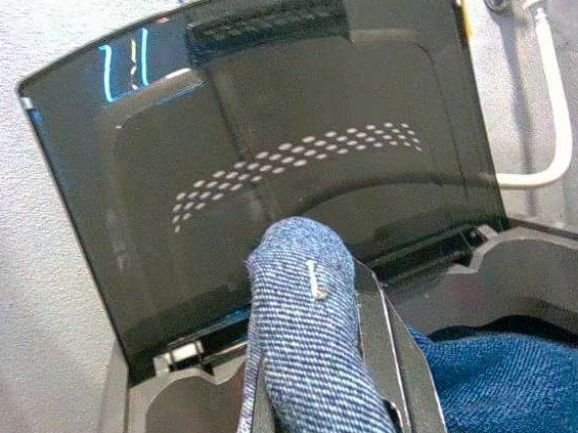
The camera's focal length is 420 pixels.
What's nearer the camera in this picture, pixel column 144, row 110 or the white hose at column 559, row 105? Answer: pixel column 144, row 110
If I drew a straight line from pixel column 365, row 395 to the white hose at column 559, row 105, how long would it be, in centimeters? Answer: 67.2
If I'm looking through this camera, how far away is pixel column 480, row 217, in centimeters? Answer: 46.6
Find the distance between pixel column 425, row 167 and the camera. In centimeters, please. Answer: 44.7
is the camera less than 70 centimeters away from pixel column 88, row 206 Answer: yep
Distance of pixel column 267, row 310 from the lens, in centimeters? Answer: 6.8
